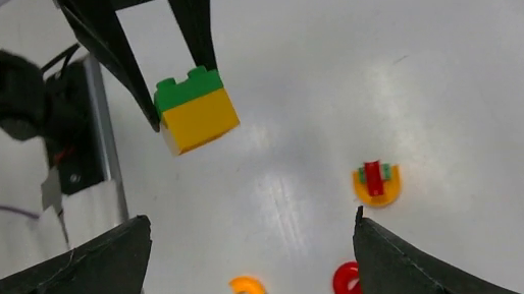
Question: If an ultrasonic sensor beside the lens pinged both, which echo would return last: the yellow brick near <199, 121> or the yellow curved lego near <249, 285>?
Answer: the yellow curved lego

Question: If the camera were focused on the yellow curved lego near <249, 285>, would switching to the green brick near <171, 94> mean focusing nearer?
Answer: yes

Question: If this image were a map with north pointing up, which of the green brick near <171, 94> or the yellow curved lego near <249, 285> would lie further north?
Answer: the green brick

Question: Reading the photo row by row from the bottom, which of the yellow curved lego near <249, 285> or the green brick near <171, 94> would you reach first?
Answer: the yellow curved lego

